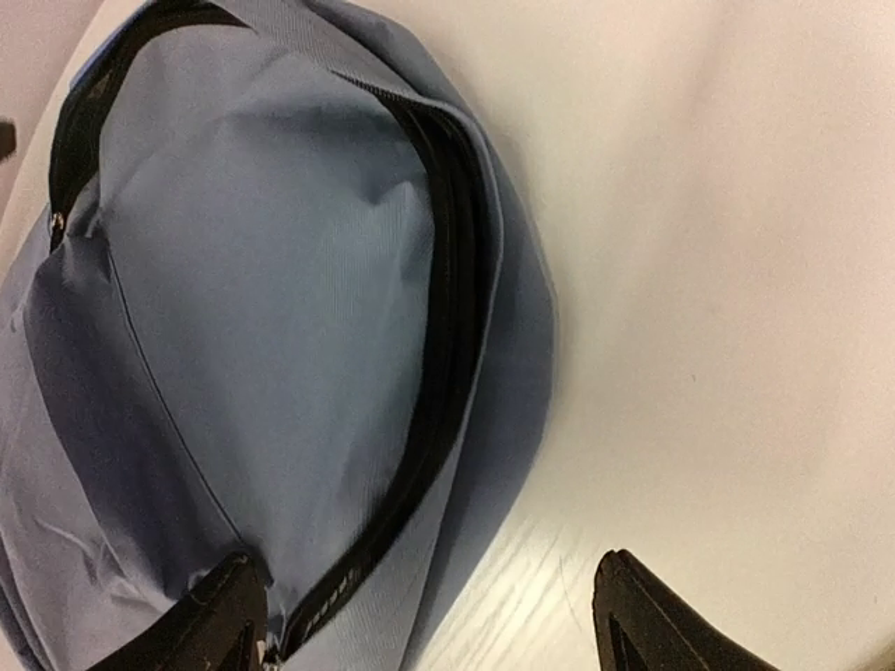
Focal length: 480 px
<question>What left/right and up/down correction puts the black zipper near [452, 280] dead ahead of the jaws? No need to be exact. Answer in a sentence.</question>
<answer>0 cm right and 3 cm up should do it.</answer>
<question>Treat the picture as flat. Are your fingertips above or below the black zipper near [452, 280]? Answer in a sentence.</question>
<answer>The fingertips appear below the black zipper near [452, 280] in the picture.</answer>
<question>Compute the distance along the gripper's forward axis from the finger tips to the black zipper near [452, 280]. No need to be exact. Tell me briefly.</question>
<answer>9 cm forward.</answer>
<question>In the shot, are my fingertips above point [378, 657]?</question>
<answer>Yes.</answer>
